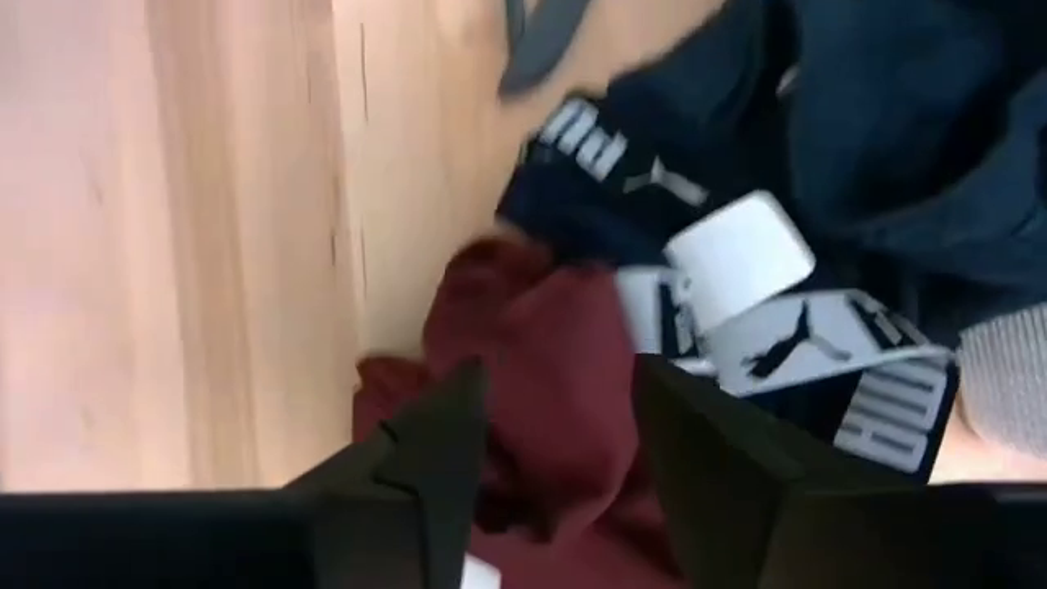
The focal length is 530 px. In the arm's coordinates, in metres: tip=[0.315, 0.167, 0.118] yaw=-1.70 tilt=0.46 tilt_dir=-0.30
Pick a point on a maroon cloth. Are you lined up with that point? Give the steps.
Maroon cloth: pixel (524, 377)
Spot straight below the gripper: (553, 374)
Gap right in the picture ≈ -0.007 m
Gap up in the picture ≈ -0.001 m
Picture right, in the arm's axes = (cos(yaw), sin(yaw)) = (cos(-1.70), sin(-1.70)) = (-0.129, -0.992)
Picture up, in the arm's axes = (-sin(yaw), cos(yaw)) = (0.992, -0.129)
Move = gap right × picture right + gap up × picture up = -0.007 × (-0.129, -0.992) + (-0.001) × (0.992, -0.129) = (0.000, 0.007) m
Goal = tip + move = (0.315, 0.167) + (0.000, 0.007) = (0.315, 0.174) m
Length of the move = √(0.000² + 0.007²) = 0.007 m
Lined up (within 0.02 m)? 0.007 < 0.02, so yes
